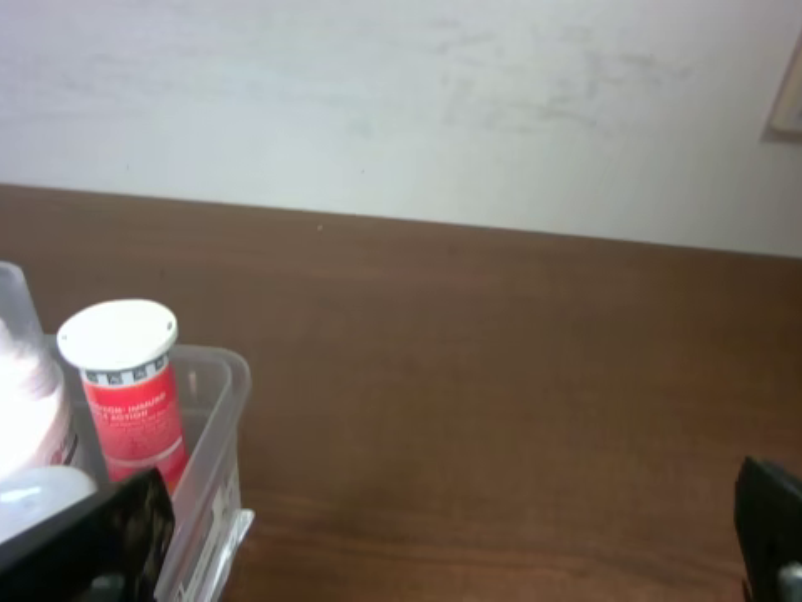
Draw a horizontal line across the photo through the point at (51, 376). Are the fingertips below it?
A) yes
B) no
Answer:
A
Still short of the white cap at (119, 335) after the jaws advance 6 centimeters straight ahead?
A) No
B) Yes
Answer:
B
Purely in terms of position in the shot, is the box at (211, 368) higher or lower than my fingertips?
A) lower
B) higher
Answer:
B
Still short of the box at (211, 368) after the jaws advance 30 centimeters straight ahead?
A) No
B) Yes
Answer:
A
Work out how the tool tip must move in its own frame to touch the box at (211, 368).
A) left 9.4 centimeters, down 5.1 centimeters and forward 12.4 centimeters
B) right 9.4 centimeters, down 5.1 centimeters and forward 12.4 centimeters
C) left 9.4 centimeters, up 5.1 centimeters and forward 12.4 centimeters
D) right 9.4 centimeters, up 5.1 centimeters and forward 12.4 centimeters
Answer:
A
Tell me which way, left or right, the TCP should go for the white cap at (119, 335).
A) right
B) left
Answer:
B
